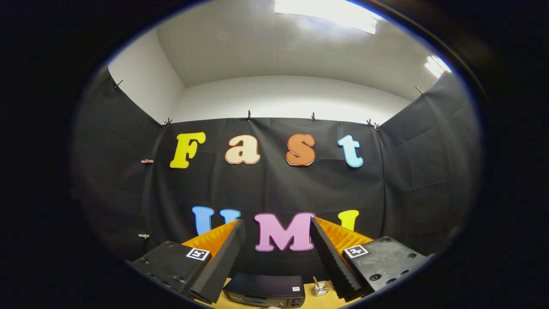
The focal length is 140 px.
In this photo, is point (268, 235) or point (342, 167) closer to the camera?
point (268, 235)

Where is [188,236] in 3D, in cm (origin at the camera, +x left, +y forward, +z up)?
(59.7, 65.0, -58.2)

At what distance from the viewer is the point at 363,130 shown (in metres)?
1.084

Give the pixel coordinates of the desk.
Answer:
(320,301)

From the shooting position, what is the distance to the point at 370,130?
109.0 cm

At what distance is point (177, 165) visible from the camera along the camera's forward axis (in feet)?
2.753

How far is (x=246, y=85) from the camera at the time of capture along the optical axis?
1.900 meters

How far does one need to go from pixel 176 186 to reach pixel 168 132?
1.927 ft

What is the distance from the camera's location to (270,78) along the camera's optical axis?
1993 mm

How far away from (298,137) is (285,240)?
0.785 metres

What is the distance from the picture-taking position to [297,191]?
822 millimetres

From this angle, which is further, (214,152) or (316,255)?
(214,152)

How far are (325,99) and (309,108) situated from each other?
15.90 inches

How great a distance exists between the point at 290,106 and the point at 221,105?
0.949m

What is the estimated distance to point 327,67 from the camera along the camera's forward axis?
181.2 centimetres

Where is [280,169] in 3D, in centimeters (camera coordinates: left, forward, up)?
(-1.4, 88.1, -6.9)

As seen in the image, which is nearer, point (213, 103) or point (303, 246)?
point (303, 246)

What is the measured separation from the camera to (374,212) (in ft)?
2.493
